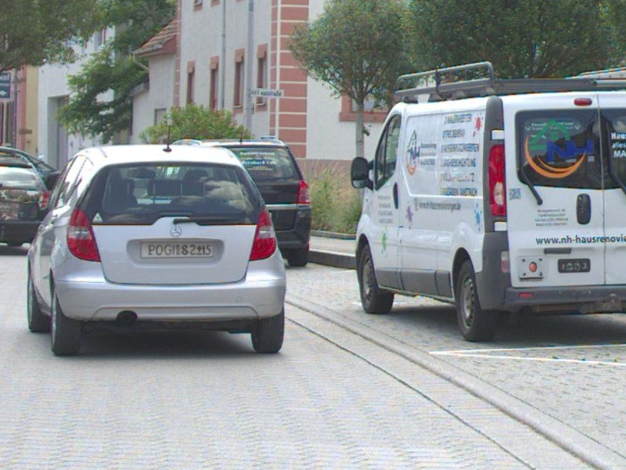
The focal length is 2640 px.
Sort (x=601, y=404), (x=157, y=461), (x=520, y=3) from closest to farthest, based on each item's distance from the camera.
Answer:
(x=157, y=461), (x=601, y=404), (x=520, y=3)

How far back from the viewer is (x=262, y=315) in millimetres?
19452

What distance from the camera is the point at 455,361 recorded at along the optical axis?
19722mm

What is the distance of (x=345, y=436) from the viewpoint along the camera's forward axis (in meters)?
15.1

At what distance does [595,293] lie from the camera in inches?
795

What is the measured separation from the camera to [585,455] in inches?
551

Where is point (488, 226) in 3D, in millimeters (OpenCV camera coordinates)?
(1379, -63, 20717)

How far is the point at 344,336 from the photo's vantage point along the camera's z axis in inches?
901

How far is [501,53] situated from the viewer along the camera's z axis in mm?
33542

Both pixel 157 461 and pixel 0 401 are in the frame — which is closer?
pixel 157 461

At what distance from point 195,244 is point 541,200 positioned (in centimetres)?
273

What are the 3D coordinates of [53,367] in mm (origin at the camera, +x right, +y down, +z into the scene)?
(-1924, 980, 19721)

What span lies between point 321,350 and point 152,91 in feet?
177

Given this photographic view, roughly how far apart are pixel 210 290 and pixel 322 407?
2.87 metres

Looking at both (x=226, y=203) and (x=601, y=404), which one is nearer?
(x=601, y=404)

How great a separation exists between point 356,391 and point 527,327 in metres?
3.07

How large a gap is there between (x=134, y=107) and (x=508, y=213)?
56.5 m

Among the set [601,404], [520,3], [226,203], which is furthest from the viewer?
[520,3]

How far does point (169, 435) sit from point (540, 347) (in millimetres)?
6317

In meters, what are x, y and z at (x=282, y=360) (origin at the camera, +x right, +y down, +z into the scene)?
(-0.23, 0.94, 19.96)

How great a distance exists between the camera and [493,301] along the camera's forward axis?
2063cm

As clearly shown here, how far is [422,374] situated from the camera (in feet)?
62.4

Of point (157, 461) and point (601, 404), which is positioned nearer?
point (157, 461)
